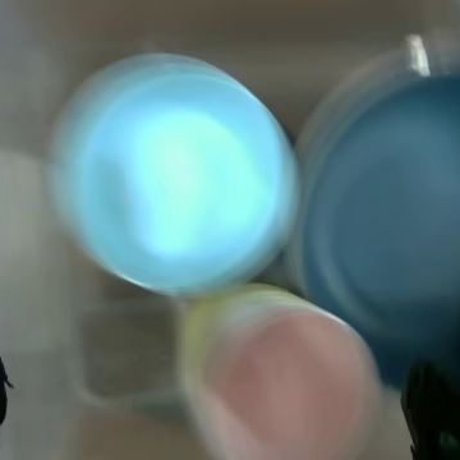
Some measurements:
Is the blue bowl seen at (173, 173) positioned to the left or right of the gripper in this frame?
left
How far ahead of the fingertips is the blue bowl seen at (173, 173), measured along the gripper's pointing direction? Use mm. Leave out the unit.
180
